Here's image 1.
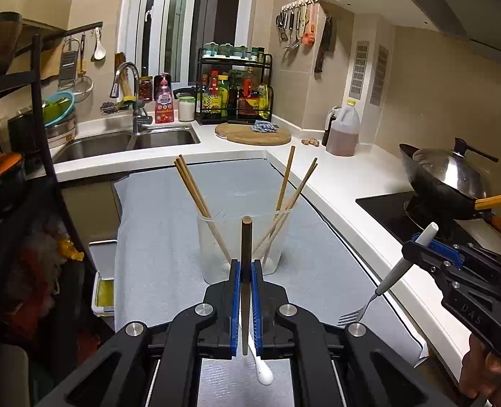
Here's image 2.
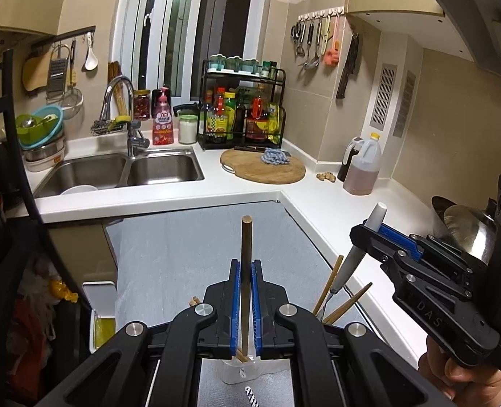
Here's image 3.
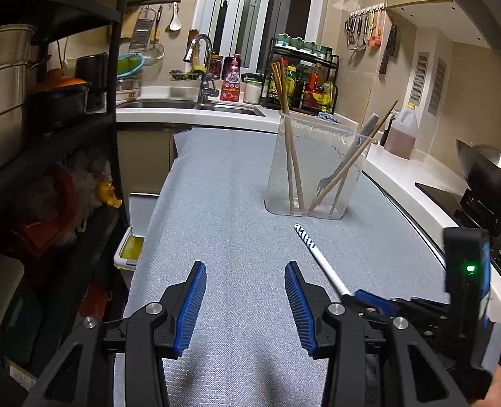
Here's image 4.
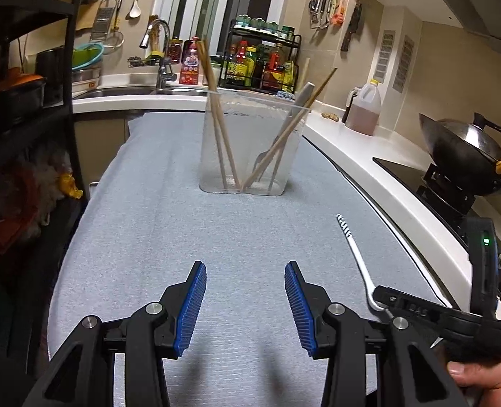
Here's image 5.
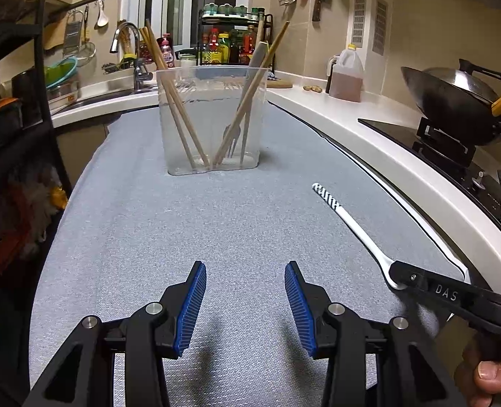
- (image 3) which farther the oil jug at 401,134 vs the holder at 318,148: the oil jug
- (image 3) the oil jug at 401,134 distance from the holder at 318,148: 73 cm
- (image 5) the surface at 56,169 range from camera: 61 cm
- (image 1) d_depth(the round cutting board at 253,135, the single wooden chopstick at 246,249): 82 cm
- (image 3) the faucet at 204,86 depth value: 103 cm
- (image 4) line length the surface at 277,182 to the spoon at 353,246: 16 cm
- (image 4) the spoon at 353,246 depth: 30 cm
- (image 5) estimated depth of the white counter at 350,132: 39 cm
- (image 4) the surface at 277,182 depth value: 37 cm
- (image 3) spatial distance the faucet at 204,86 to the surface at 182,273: 107 cm
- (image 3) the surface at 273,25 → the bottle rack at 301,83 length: 46 cm
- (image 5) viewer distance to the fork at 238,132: 31 cm
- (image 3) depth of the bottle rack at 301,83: 112 cm
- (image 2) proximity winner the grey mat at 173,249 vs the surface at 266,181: the grey mat at 173,249
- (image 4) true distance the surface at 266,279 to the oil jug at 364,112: 86 cm
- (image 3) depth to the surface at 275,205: 35 cm
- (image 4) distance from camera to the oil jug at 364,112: 79 cm
